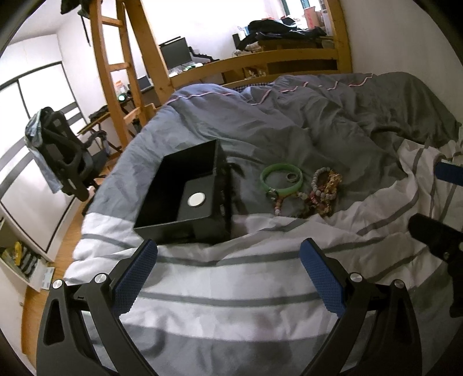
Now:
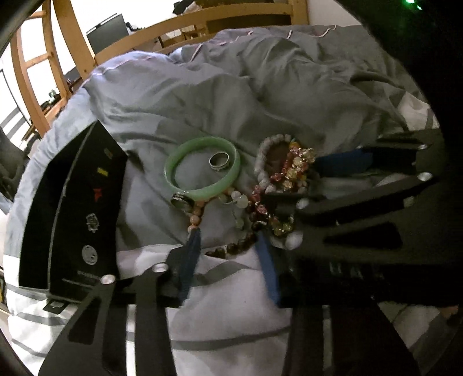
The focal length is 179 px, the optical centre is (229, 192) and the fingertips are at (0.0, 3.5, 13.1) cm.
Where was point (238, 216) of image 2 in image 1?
[301, 203]
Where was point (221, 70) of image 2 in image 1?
[291, 121]
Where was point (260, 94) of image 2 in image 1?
[315, 141]
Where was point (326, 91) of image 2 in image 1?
[352, 142]
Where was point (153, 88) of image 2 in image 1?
[246, 125]
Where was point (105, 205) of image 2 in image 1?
[226, 189]
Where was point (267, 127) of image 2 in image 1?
[318, 161]
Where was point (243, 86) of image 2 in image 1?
[306, 135]
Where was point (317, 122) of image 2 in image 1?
[346, 160]
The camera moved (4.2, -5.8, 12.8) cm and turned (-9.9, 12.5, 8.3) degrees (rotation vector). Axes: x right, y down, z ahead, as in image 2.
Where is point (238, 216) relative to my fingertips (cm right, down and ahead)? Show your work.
Match in image 1: (301, 203)
Lens distortion: small
Without the rotation = (301, 203) rotated by (9.9, -12.5, -8.3) degrees = (258, 165)
Parallax in y = 165 − 216 = -51 px
Pixels from centre = 165 − 192 = -27 px
Depth = (focal length × move down − pixels from centre × move ahead) ÷ parallax = (179 × (-5.8) − (-27) × 12.8) ÷ (-51) = (-1038.2 − (-345.6)) ÷ (-51) = -692.6 ÷ (-51) = 13.6 cm
Right of the camera = (x − centre x) × depth ÷ focal length = (238 − 229) × 13.6 ÷ 179 = 0.7 cm
Down from the camera = (y − centre y) × depth ÷ focal length = (216 − 192) × 13.6 ÷ 179 = 1.8 cm
Offset = (right, down, depth) − fingertips = (0.7, 1.8, 13.6) − (0.0, 3.5, 13.1) = (0.7, -1.7, 0.5) cm
Would closing now pinch that exact spot? maybe
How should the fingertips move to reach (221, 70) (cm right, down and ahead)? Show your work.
Match in image 1: (291, 121)
Lens distortion: too large to triangulate
Depth ≈ 18.9 cm
Right of the camera ≈ -1.0 cm
Down from the camera ≈ -15.5 cm
Offset = (right, down, depth) − fingertips = (-1.0, -15.5, 18.9) − (0.0, 3.5, 13.1) = (-1.0, -19.0, 5.8) cm
Would closing now pinch that exact spot? no
